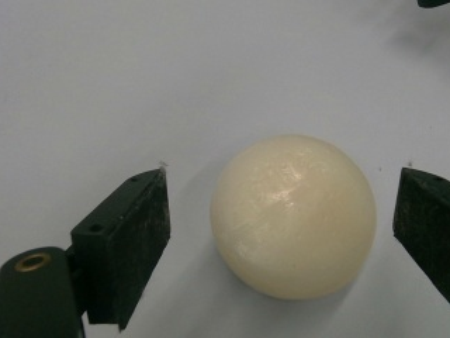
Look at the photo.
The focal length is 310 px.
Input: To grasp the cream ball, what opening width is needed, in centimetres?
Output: 6.5
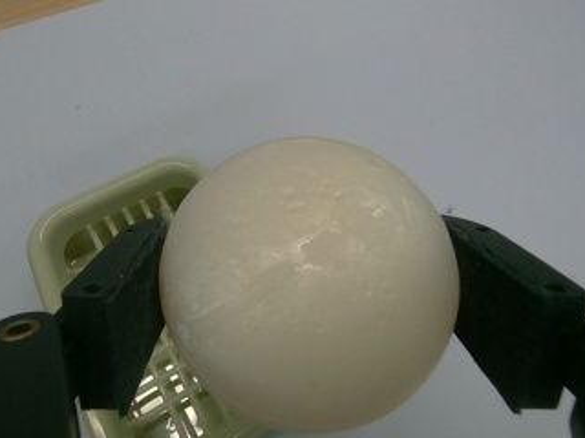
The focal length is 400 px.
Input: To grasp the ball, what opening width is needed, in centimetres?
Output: 6.1
